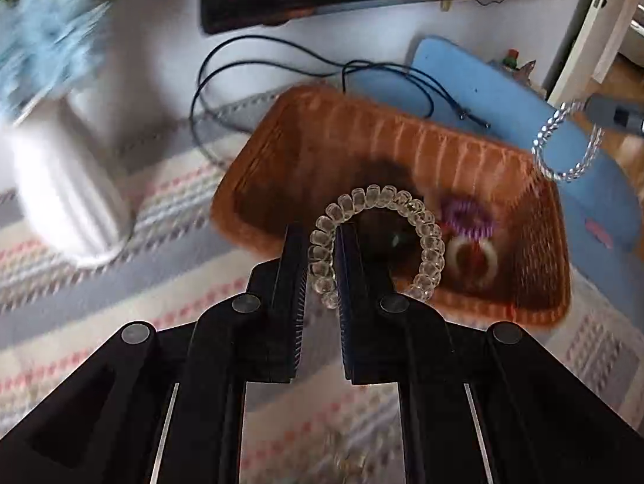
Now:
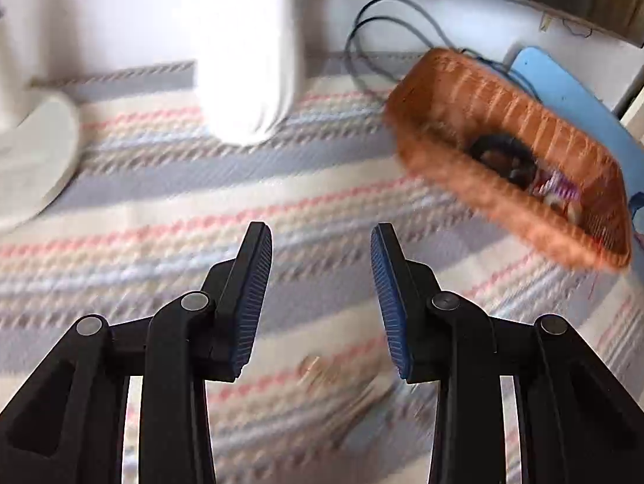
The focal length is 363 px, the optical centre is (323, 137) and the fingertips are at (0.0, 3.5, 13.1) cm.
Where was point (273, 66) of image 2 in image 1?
[69, 200]
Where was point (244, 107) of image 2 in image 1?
[69, 241]
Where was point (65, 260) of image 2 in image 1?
out of view
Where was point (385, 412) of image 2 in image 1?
out of view
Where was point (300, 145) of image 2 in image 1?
[151, 252]
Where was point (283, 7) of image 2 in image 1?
[51, 139]
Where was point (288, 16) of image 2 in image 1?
[62, 143]
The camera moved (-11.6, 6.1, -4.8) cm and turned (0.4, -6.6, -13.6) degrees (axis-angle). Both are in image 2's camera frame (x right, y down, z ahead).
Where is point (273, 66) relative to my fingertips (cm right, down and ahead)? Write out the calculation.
Match in image 1: (69, 200)
Lens distortion: too large to triangulate
Estimated depth ≈ 27.1 cm
Right of the camera = (x − centre x) × depth ÷ focal length = (273 − 323) × 27.1 ÷ 363 = -3.7 cm
Down from the camera = (y − centre y) × depth ÷ focal length = (66 − 137) × 27.1 ÷ 363 = -5.3 cm
From the fingertips = (right, down, depth) − fingertips = (-3.7, -5.3, 27.1) − (0.0, 3.5, 13.1) = (-3.7, -8.8, 14.0) cm
Between the fingers? no
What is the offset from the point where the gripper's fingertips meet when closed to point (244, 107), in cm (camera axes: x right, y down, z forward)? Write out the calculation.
Match in image 1: (69, 241)
Lens distortion: too large to triangulate
Estimated depth ≈ 28.7 cm
Right of the camera ≈ -6.4 cm
Down from the camera ≈ -2.4 cm
From the fingertips = (right, down, depth) − fingertips = (-6.4, -2.4, 28.7) − (0.0, 3.5, 13.1) = (-6.4, -5.9, 15.6) cm
Between the fingers? no
